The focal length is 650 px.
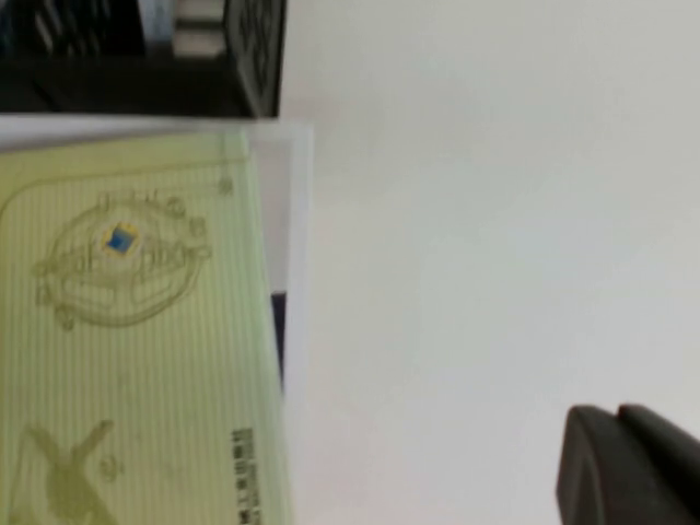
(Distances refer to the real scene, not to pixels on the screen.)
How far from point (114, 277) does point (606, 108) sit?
259 mm

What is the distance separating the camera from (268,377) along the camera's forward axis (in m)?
0.239

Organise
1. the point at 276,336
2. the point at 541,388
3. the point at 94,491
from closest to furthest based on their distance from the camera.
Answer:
the point at 94,491 < the point at 276,336 < the point at 541,388

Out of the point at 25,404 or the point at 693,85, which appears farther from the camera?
the point at 693,85

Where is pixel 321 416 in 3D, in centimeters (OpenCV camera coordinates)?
(-1.1, 6.3, 30.3)

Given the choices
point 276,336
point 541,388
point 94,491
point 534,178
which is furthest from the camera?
point 534,178

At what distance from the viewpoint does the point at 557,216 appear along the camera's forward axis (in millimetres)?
327

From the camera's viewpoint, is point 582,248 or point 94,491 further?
point 582,248

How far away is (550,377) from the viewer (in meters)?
0.301

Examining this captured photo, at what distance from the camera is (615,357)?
11.91 inches

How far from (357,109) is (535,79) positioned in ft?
0.318

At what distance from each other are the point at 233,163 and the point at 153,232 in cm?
4.3

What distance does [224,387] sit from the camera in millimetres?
238

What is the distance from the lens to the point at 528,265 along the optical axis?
1.048 ft

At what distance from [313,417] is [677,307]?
0.177 m

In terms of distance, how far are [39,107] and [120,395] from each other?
14.2 centimetres

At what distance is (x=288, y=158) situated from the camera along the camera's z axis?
29.3 cm

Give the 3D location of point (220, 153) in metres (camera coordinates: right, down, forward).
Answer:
(-0.051, -0.052, 0.272)

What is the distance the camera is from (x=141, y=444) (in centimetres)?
23.4

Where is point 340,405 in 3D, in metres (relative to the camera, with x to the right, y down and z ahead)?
(-0.001, 0.058, 0.304)

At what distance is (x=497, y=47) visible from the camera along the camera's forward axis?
14.36 inches

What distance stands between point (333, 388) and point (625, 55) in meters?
0.239

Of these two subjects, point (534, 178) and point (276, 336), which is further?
point (534, 178)
